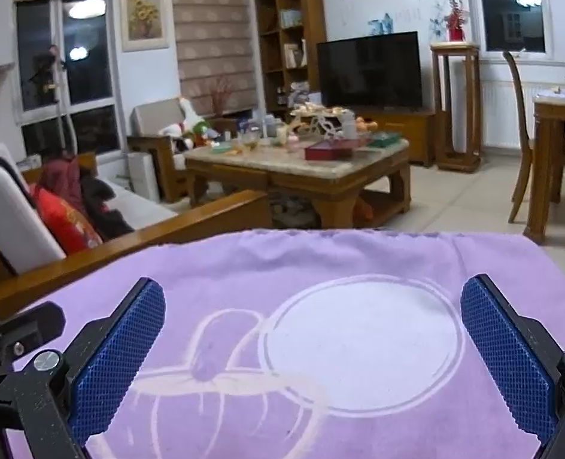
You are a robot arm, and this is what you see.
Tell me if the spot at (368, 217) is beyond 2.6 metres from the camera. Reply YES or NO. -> NO
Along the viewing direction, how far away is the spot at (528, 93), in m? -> 2.58
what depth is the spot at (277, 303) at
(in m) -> 0.33
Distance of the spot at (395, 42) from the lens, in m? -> 3.00
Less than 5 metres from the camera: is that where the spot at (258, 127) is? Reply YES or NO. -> YES
